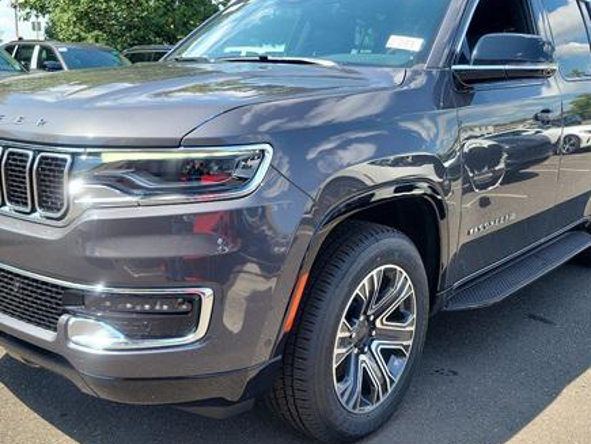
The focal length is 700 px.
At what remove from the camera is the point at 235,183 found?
2.20 m

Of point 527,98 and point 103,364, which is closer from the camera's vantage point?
point 103,364

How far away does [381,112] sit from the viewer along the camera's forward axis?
2734 mm

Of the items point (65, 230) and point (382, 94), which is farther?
point (382, 94)

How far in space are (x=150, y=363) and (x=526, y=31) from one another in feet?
9.50

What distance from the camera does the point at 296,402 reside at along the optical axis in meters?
2.59

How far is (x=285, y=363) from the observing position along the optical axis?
8.32ft

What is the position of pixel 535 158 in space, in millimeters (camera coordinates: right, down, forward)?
(1281, -341, 3766)

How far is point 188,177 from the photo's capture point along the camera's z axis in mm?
2183

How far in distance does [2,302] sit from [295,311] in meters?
1.05

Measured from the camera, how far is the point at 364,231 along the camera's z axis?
2.75 m

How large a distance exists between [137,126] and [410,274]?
4.38ft

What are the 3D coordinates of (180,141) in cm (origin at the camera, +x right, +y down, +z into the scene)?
(-36, -25, 217)

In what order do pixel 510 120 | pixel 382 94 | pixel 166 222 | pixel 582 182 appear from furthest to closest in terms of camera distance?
pixel 582 182, pixel 510 120, pixel 382 94, pixel 166 222

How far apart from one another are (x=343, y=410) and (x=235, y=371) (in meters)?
0.62

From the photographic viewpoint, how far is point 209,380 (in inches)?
89.7

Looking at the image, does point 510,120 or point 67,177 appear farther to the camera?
point 510,120

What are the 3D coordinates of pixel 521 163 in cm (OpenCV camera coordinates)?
(115, -30, 361)

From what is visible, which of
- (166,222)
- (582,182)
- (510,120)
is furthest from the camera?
(582,182)

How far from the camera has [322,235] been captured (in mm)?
2438

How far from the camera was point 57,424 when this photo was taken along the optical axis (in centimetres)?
294

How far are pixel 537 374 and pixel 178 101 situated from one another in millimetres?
2335

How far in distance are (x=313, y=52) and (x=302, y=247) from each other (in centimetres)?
142
